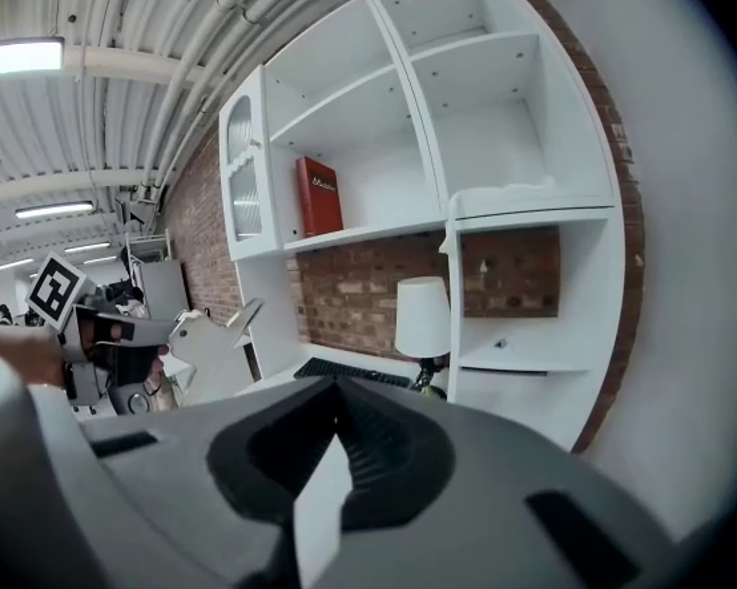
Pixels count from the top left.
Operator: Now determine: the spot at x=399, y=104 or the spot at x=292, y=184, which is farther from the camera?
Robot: spot at x=292, y=184
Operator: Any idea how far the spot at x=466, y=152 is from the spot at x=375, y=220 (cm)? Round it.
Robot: 32
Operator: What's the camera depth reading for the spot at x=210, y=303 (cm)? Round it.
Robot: 160
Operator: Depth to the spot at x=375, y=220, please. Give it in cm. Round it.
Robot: 61
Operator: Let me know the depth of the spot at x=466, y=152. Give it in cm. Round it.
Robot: 44
